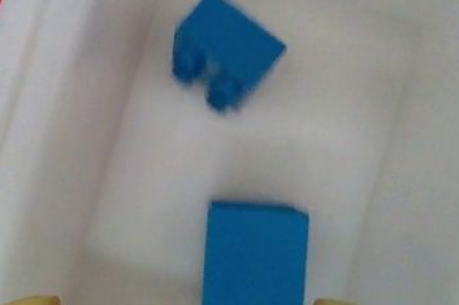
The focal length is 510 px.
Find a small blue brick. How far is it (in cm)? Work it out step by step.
Pixel: (225, 52)
Opposite edges: (181, 22), (257, 82)
Apparent size = sqrt((257 - 181)^2 + (82 - 22)^2) = 97 px
Physical size: about 3.2 cm
Depth = focal length * physical size / apparent size = 510 * 3.2 / 97 = 16.8 cm
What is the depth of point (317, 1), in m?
0.19
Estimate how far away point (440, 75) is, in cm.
16.1
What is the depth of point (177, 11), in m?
0.20
